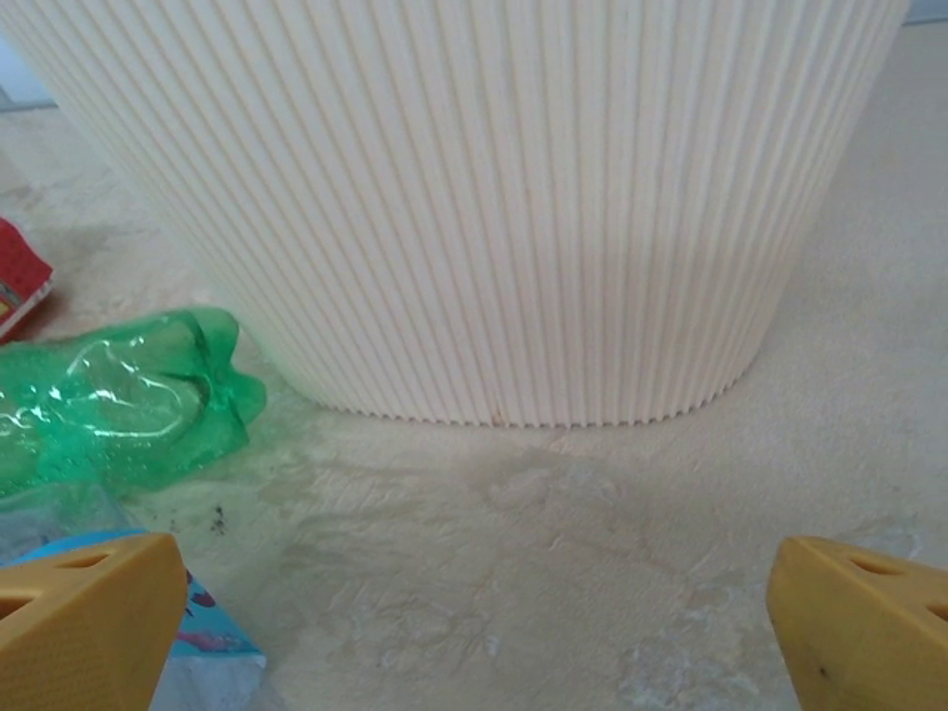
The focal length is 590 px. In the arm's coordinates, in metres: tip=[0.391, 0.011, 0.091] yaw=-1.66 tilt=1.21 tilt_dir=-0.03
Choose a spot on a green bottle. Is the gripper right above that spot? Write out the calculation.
Green bottle: at (119, 393)
Going straight down, the gripper lands at: (518, 683)
Offset right in the image ≈ -0.110 m
Offset up in the image ≈ 0.067 m
Image right, in the arm's axes = (cos(yaw), sin(yaw)) = (cos(-1.66), sin(-1.66)) = (-0.089, -0.996)
Image up, in the arm's axes = (-sin(yaw), cos(yaw)) = (0.996, -0.089)
Move = offset right × image right + offset up × image up = -0.110 × (-0.089, -0.996) + 0.067 × (0.996, -0.089) = (0.077, 0.104) m
New position = tip + move = (0.391, 0.011) + (0.077, 0.104) = (0.468, 0.115) m
Distance to move = √(0.077² + 0.104²) = 0.129 m
Lined up (within 0.02 m)? 0.129 ≥ 0.02, so no
